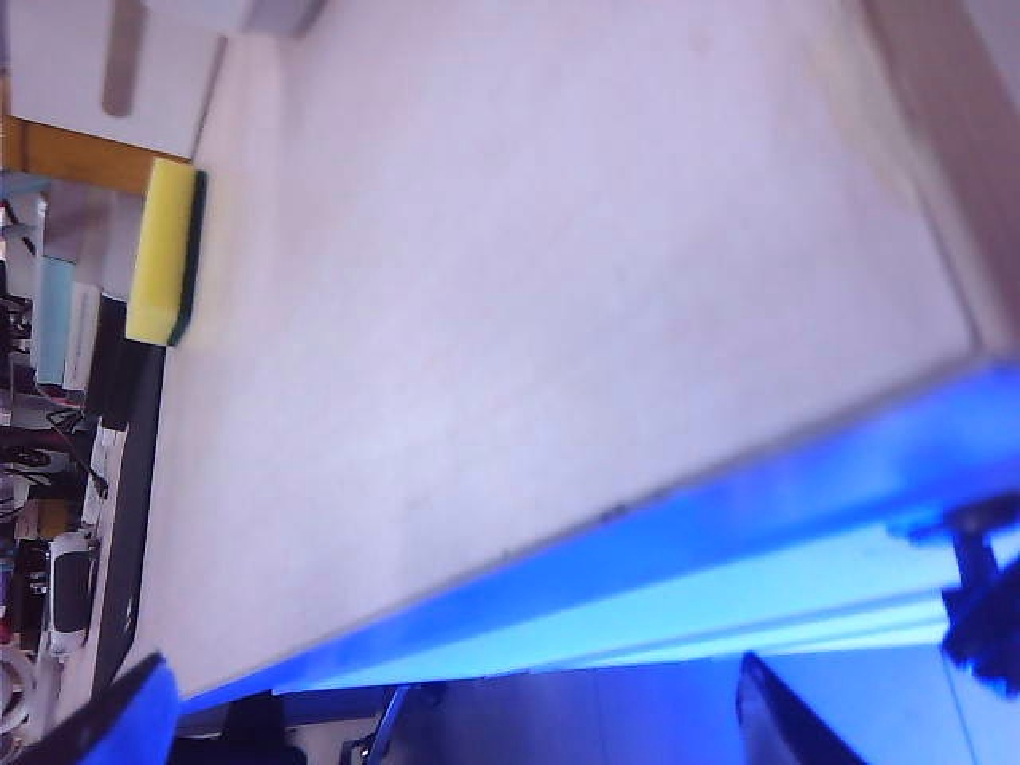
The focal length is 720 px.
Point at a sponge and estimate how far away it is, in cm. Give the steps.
Location: (161, 298)
Opposite edges: (153, 343), (183, 163)
Apparent size = sqrt((183 - 153)**2 + (343 - 163)**2) = 182 px
Physical size ~ 11.7 cm
Distance = focal length * physical size / apparent size = 720 * 11.7 / 182 = 46.3 cm
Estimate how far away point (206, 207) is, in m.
0.456
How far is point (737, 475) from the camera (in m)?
0.066
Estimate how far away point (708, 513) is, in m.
0.076
